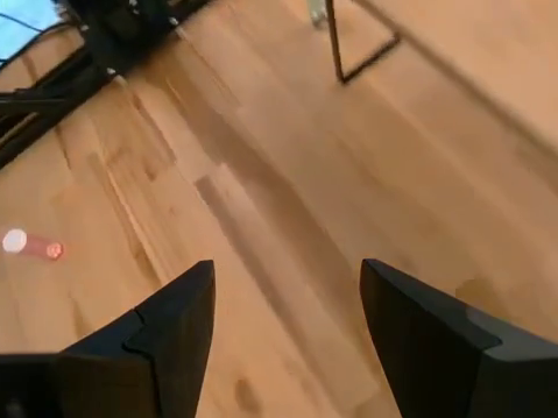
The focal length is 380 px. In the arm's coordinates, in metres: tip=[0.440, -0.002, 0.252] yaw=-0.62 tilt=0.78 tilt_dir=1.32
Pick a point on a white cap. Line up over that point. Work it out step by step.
White cap: pixel (15, 238)
Going straight down, the gripper lands at: (366, 325)
Error right in the image: about -0.355 m
Error up in the image: about 0.091 m
Image right, in the arm's axes = (cos(yaw), sin(yaw)) = (cos(-0.62), sin(-0.62)) = (0.814, -0.581)
Image up, in the arm's axes = (-sin(yaw), cos(yaw)) = (0.581, 0.814)
Move = error right * image right + error up * image up = -0.355 * (0.814, -0.581) + 0.091 * (0.581, 0.814) = (-0.236, 0.280) m
Goal = tip + move = (0.440, -0.002) + (-0.236, 0.280) = (0.204, 0.278) m
Distance to move = sqrt((-0.236)^2 + 0.280^2) = 0.366 m
Lined up to begin with (within 0.02 m)? 0.366 >= 0.02, so no
